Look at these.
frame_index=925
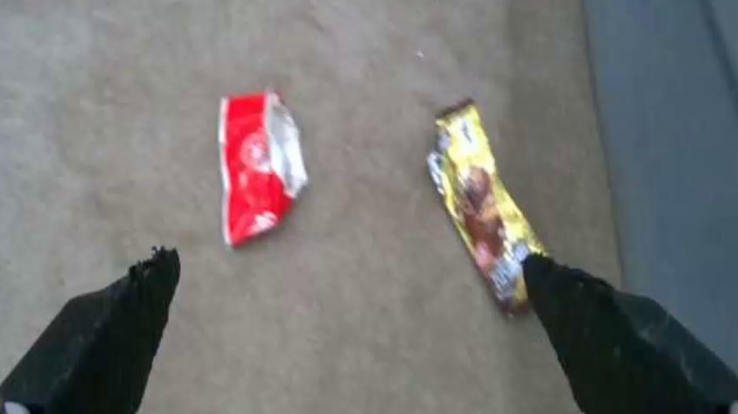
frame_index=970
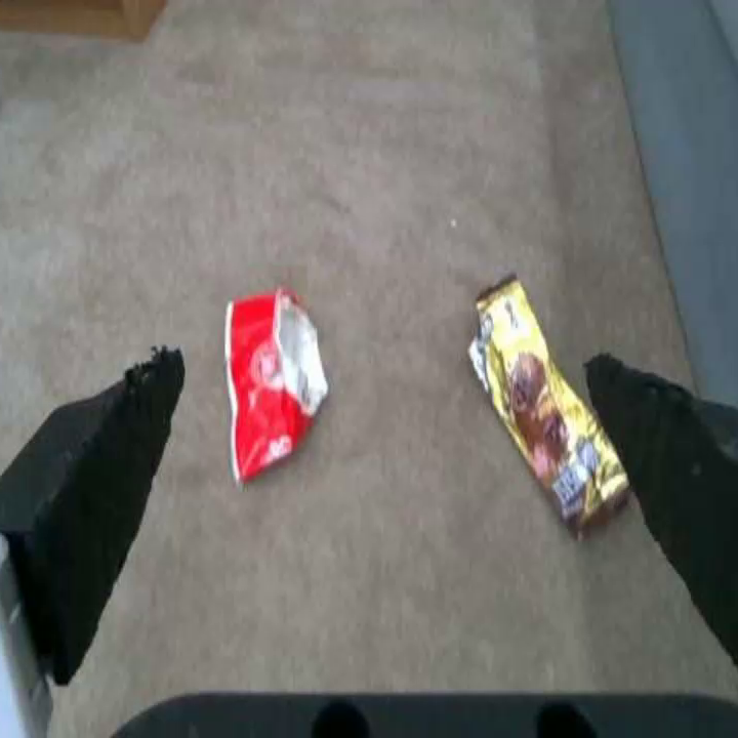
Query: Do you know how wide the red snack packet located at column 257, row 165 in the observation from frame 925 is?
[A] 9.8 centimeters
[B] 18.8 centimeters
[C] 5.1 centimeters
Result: A
